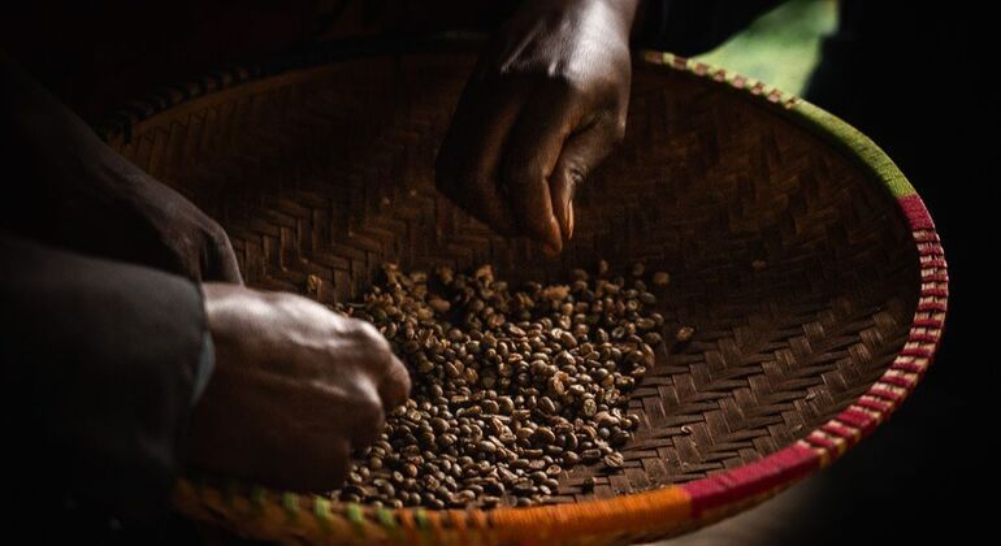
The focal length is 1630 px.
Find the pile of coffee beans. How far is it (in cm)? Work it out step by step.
Pixel: (503, 384)
Edges: (334, 493), (667, 282)
Span in pixels = √((667 − 334)² + (493 − 282)²) = 394 px
Real span ≈ 19.0 cm
Depth = focal length × real span / span in pixels = 1630 × 19.0 / 394 = 78.6 cm
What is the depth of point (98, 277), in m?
0.56
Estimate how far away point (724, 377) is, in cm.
78.0
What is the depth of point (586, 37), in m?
0.78
